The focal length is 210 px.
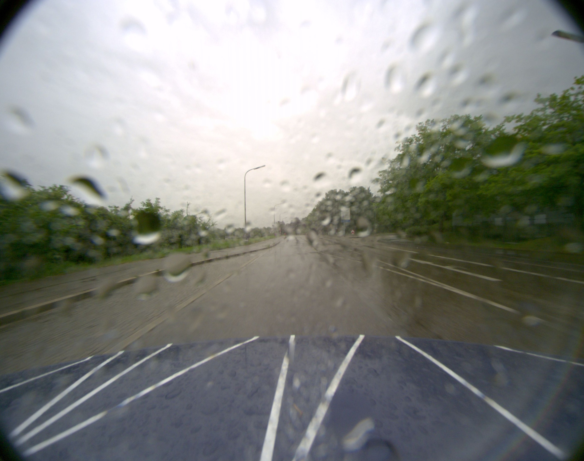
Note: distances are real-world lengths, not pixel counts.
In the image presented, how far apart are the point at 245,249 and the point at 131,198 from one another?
32.5 ft

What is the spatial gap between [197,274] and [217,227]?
1607 centimetres

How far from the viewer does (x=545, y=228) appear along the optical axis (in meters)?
18.5

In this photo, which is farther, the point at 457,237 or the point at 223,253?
the point at 457,237

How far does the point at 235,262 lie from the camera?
38.6ft

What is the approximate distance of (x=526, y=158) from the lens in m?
11.0

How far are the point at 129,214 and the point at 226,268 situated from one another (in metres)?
12.0

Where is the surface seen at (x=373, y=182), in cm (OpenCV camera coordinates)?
(910, -564, 2319)

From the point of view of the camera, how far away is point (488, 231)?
79.8ft

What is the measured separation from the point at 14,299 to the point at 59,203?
28.9 ft

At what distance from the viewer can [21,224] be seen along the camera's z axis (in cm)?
782

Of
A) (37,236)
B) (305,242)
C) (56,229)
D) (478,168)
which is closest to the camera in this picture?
(37,236)

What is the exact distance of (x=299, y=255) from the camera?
13.5 m

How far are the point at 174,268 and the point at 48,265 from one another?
17.3 ft

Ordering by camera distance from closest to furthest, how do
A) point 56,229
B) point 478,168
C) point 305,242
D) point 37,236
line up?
1. point 37,236
2. point 56,229
3. point 478,168
4. point 305,242

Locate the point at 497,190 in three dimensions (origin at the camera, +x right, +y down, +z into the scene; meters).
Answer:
(11.52, -2.40, 11.57)

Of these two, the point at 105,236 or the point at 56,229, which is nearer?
the point at 56,229

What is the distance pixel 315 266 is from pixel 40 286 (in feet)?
29.9

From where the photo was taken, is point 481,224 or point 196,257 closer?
point 196,257

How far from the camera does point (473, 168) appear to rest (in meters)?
17.9

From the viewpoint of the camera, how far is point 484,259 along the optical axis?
9.12 m

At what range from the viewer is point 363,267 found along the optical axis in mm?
8276

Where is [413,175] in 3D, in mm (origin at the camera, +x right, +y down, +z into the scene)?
(13631, -6444, 23215)
